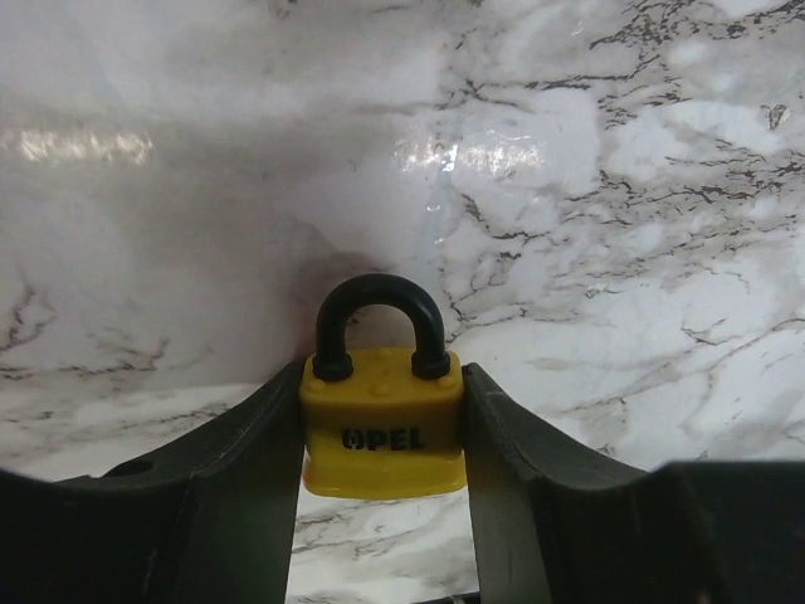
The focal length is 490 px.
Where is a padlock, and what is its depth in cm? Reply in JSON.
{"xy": [381, 408], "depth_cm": 12.5}
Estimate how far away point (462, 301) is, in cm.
15.0
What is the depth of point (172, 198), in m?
0.11
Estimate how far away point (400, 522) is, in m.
0.22
